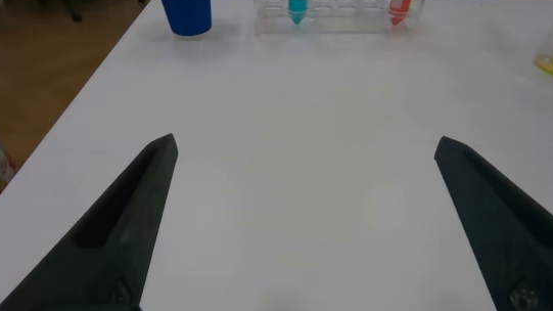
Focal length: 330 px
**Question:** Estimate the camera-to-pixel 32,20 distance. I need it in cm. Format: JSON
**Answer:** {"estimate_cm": 224.3}

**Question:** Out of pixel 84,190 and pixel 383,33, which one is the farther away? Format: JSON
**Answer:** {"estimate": "pixel 383,33"}

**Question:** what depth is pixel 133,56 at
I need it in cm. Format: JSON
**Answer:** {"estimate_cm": 44.5}

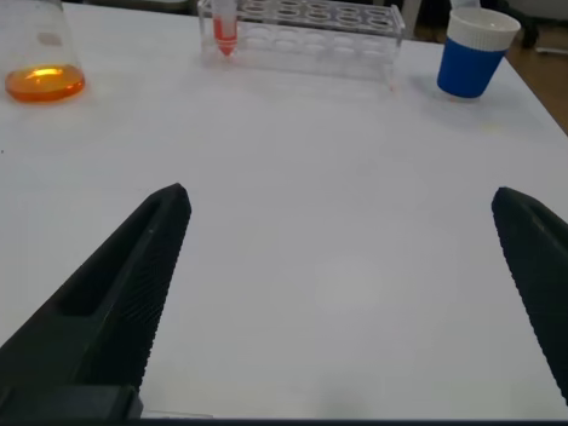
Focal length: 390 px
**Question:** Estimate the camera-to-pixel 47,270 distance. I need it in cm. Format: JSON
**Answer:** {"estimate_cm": 27.4}

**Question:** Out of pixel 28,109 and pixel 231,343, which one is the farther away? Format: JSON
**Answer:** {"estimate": "pixel 28,109"}

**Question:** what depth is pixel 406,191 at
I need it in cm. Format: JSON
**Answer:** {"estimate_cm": 34.9}

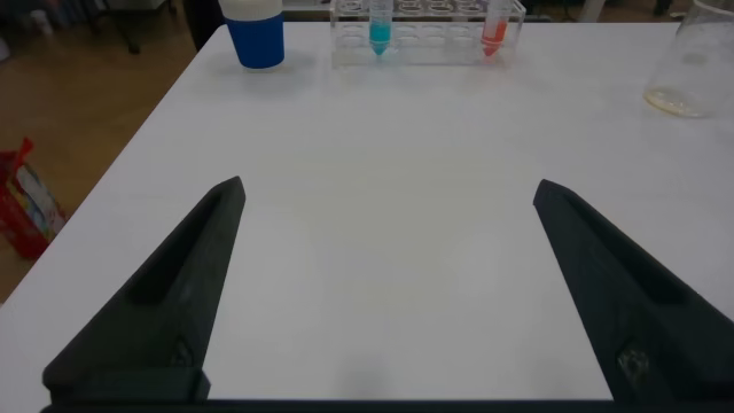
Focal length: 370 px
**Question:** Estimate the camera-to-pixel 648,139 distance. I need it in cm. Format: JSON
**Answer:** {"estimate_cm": 38.1}

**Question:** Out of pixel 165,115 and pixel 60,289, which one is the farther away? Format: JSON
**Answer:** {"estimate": "pixel 165,115"}

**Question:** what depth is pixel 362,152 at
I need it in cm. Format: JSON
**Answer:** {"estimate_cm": 36.6}

